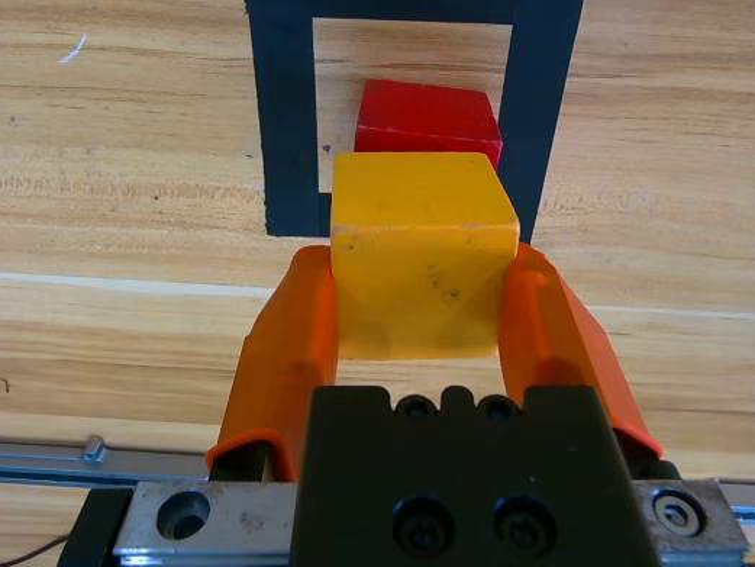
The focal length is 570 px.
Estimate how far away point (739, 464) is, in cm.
29.1
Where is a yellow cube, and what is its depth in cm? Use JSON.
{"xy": [423, 222], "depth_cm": 12.4}
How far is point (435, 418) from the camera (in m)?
0.078
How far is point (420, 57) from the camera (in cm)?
18.2
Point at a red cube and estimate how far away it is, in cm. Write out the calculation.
Position in the image: (403, 116)
Edge pixels: (359, 114), (499, 130)
Size in the image = √((499 - 359)² + (130 - 114)²) = 141 px
True size ≈ 4.0 cm
Depth = focal length × true size / size in the image = 570 × 4.0 / 141 = 16.2 cm
